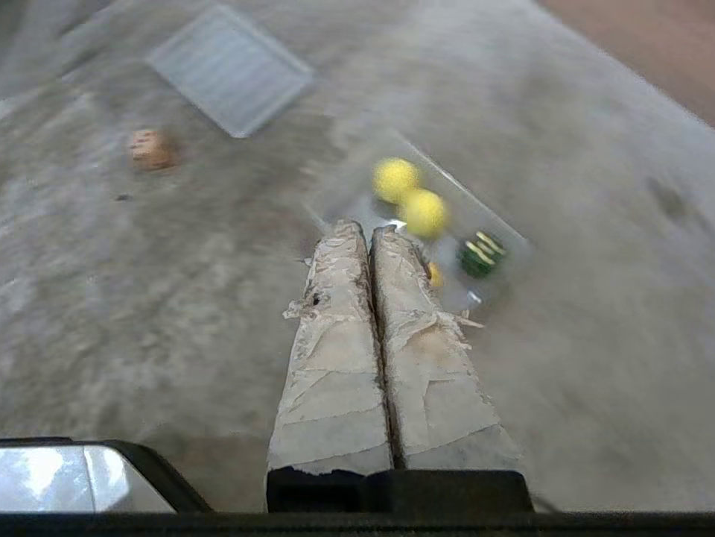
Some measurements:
the spot at (x=514, y=214) range from camera (centimeters): 74.7
nearer item, the spot at (x=68, y=427) vs the spot at (x=495, y=174): spot at (x=68, y=427)
camera-to-spot at (x=559, y=236) distance (centimeters): 73.3
the spot at (x=299, y=124) camera depth (centimeters): 81.6
the spot at (x=249, y=320) z distance from camera (centimeters): 69.6
the spot at (x=418, y=45) camera range (centimeters): 87.2
